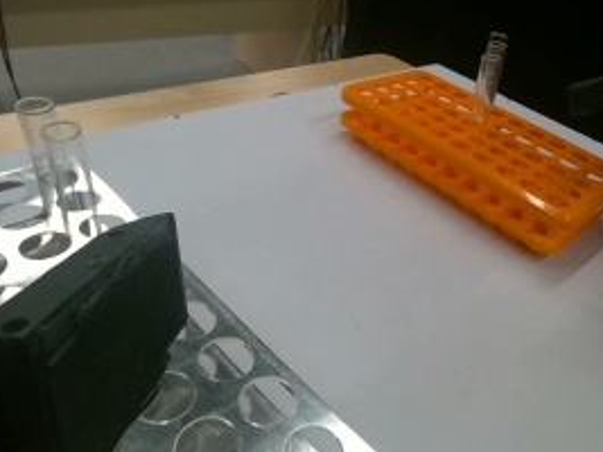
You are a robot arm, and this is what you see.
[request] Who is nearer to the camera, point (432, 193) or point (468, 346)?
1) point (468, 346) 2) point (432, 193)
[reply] 1) point (468, 346)
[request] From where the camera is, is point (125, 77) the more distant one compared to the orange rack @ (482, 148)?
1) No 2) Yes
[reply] 2) Yes
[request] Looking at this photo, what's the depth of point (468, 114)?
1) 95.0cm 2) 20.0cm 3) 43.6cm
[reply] 3) 43.6cm
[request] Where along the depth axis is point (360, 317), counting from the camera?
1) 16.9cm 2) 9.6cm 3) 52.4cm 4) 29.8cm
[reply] 4) 29.8cm
